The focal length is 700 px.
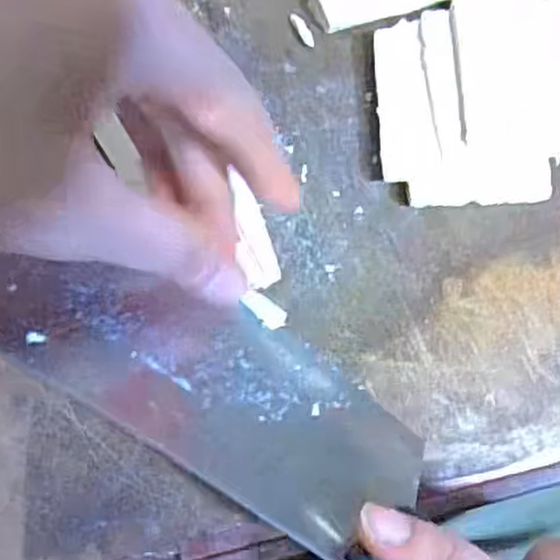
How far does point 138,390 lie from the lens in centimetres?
16.1

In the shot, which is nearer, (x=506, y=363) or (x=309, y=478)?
(x=309, y=478)

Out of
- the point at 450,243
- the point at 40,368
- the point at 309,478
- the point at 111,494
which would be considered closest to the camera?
the point at 40,368

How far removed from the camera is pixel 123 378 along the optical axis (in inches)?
6.34

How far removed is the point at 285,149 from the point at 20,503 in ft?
0.488

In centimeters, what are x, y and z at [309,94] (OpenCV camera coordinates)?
(1.1, -6.5, 26.0)

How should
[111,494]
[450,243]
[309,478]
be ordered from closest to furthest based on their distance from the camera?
[309,478] < [111,494] < [450,243]

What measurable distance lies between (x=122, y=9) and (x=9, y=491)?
15.9 centimetres

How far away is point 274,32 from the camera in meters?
0.264

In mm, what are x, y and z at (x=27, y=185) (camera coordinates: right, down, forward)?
(-46, -17, 135)

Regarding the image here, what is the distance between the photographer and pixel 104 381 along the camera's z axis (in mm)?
157

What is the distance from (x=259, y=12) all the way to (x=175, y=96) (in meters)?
0.124

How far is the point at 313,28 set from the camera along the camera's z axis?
0.263 metres

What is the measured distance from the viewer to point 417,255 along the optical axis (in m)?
0.249

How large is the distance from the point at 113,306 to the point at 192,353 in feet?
0.074

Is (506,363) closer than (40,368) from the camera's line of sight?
No

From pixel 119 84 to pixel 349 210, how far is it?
0.404 ft

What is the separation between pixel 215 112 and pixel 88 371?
2.54 inches

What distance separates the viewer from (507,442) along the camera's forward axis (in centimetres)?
23.8

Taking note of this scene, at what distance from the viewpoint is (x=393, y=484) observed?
0.186 m

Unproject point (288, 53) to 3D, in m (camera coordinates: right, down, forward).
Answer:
(0.004, -0.079, 0.263)

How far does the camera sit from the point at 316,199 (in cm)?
25.2

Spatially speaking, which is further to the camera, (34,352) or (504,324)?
(504,324)
